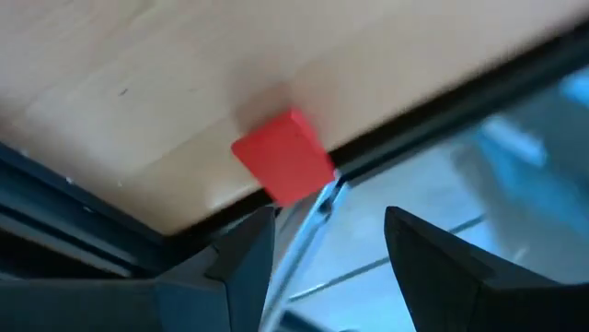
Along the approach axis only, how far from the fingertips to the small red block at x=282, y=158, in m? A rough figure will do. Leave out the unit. 0.03
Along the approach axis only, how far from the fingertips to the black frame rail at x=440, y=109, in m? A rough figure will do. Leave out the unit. 0.05
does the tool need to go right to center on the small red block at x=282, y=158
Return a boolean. False
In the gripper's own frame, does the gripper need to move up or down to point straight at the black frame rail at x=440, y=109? up
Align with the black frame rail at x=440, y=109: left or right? right
